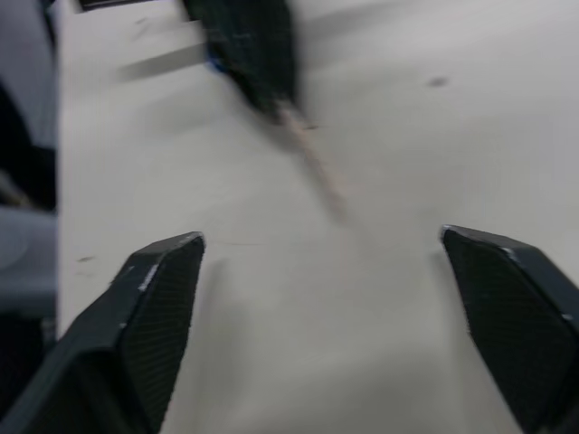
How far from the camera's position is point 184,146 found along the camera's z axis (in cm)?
14.3

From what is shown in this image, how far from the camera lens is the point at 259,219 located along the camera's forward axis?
0.123 metres

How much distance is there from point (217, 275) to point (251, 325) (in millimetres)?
20

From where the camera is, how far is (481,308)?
0.081 m

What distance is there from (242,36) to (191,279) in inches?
3.27

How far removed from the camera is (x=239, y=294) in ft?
0.354

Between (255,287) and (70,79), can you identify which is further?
(70,79)

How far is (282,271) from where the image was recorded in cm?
11.2

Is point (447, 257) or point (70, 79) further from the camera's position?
point (70, 79)

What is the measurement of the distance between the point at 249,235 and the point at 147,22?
0.152 meters

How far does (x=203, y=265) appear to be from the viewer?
11.4cm

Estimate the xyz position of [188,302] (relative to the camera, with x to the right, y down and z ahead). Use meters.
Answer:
(-0.024, 0.022, 0.088)

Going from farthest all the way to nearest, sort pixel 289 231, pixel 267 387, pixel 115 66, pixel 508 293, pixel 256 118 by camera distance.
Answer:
pixel 115 66
pixel 256 118
pixel 289 231
pixel 267 387
pixel 508 293

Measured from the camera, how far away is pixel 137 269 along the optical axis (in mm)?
69

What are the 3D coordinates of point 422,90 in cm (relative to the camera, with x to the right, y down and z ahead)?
(5.8, -5.3, 15.2)

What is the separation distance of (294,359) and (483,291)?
51mm

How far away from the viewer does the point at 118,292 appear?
0.208ft

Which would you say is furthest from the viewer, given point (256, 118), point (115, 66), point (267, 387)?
point (115, 66)

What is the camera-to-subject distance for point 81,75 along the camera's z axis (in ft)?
0.574

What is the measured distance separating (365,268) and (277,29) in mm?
86

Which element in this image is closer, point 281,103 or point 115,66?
point 281,103

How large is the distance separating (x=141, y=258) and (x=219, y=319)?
0.127ft

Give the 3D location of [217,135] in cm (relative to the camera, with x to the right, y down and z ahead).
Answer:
(-2.9, -3.2, 14.5)
